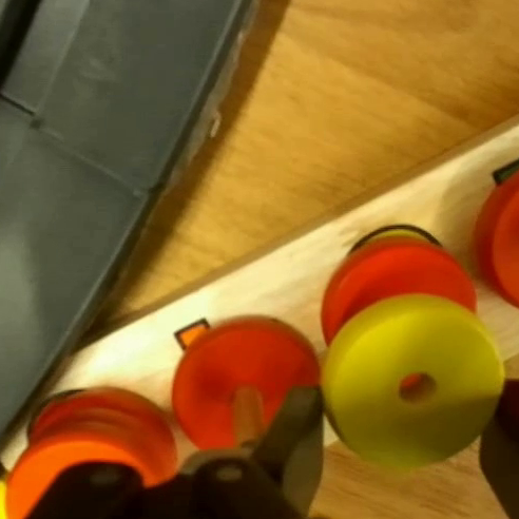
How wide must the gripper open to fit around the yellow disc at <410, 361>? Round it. That'd be about 0.04 meters.
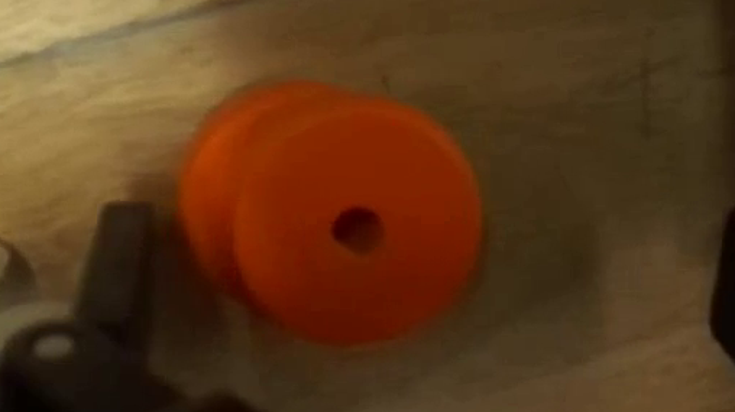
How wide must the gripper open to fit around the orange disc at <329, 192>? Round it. That'd be about 0.05 meters.
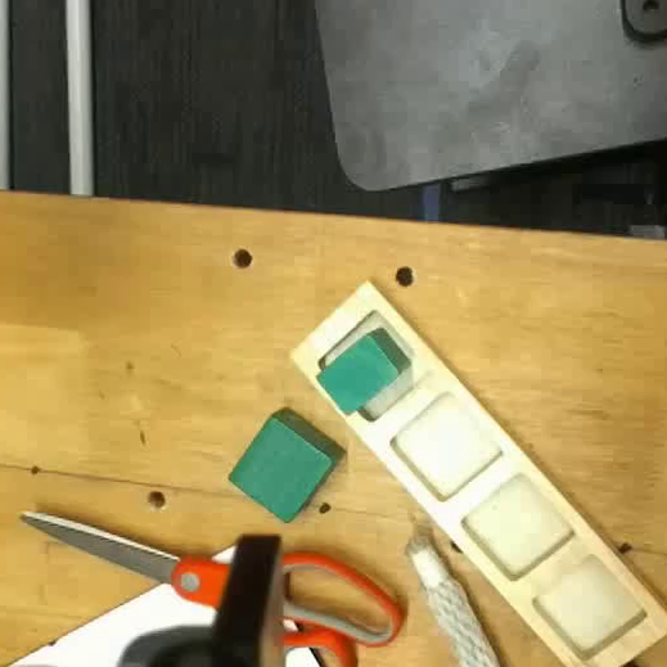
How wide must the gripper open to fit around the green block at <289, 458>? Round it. That'd be about 0.04 meters.
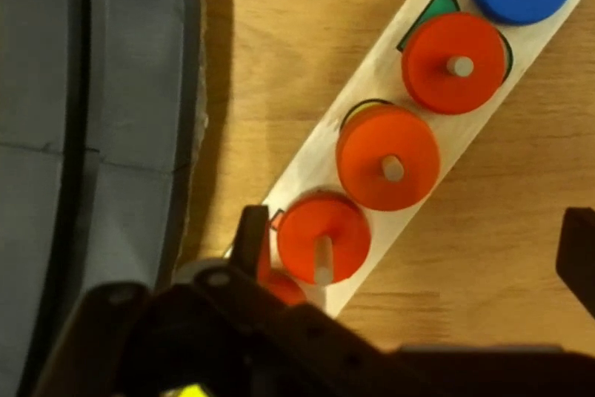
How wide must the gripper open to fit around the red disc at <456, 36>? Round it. That'd be about 0.04 meters.
